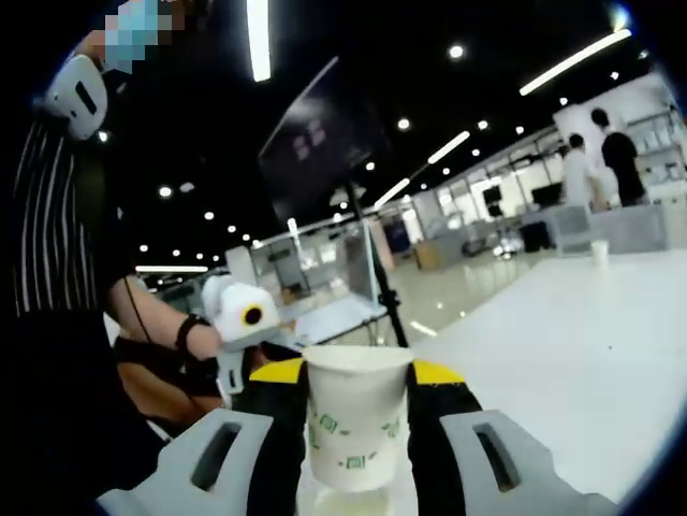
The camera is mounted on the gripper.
Q1. I'd like the distance from the camera to the surface at (x=474, y=242). Tell me briefly.
A1. I'd say 4.79 meters.

Q2. Seen from the camera, which is farther off, the surface at (x=352, y=431) or the surface at (x=239, y=259)? Tell me briefly.
A2. Looks like the surface at (x=239, y=259).

Q3. Can you tell if the surface at (x=512, y=262) is more than 5.1 meters away from the camera? Answer yes or no.
A3. no

Q4. Check whether the distance from the camera to the surface at (x=319, y=242) exceeds 2.5 meters. Answer yes or no.
A4. yes

Q5. How long would a straight line from the surface at (x=512, y=262) to the surface at (x=289, y=158) be? Tell me briefly.
A5. That's roughly 4.18 meters.

Q6. Estimate how far the surface at (x=352, y=431) lies from the surface at (x=474, y=242) in the physical scene. Tell me briefly.
A6. 5.50 meters

